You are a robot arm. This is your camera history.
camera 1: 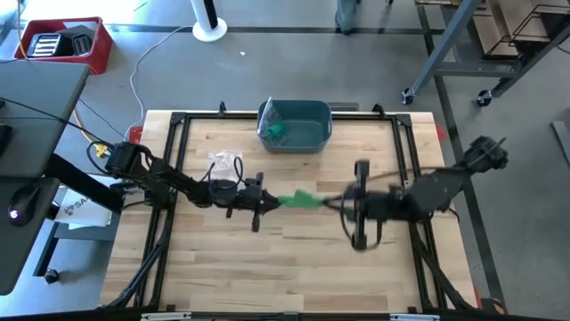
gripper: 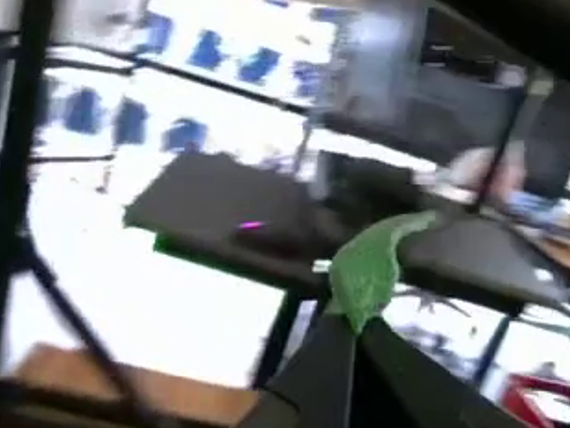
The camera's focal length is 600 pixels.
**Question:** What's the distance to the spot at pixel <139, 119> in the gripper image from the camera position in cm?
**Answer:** 342 centimeters.

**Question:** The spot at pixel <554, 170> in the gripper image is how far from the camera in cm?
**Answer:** 352 centimeters.

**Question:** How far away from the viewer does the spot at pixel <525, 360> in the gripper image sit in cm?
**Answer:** 305 centimeters.

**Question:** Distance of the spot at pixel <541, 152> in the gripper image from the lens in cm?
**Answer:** 349 centimeters.

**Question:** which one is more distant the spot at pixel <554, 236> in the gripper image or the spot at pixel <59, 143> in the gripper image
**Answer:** The spot at pixel <59, 143> in the gripper image.

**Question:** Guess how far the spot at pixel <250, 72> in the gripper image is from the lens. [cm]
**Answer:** 331 centimeters.

